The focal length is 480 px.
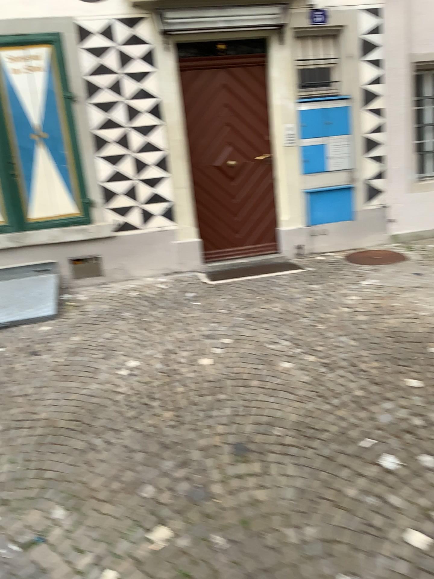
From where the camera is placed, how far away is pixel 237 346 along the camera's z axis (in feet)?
11.6

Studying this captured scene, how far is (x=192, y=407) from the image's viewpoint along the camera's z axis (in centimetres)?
282

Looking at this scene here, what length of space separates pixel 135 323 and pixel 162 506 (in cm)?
228

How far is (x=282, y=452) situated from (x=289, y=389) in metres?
0.58

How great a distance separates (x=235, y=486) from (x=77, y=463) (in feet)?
2.75

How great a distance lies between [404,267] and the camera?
4926 millimetres

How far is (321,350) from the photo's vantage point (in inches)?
130

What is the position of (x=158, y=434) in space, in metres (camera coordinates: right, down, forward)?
(-0.32, 0.79, 2.61)

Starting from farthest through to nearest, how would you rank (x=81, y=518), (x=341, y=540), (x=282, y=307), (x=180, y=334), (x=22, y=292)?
(x=22, y=292) > (x=282, y=307) > (x=180, y=334) > (x=81, y=518) > (x=341, y=540)

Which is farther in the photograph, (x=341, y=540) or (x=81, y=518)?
(x=81, y=518)

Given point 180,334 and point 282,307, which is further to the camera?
point 282,307

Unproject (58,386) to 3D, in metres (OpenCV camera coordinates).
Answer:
(-1.08, 0.67, 3.27)

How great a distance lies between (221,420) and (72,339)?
1892 mm

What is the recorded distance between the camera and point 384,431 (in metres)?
2.41

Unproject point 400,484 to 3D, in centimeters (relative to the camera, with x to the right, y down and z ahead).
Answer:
(78, 84, 207)

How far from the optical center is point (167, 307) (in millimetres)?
4512

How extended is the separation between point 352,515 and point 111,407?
1559 mm

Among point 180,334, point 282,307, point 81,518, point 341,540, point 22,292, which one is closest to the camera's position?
point 341,540

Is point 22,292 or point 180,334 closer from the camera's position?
point 180,334

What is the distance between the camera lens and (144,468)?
2355 mm

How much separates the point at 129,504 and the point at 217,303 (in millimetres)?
2487

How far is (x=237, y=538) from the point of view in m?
1.89

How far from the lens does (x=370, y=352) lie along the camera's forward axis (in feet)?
10.5
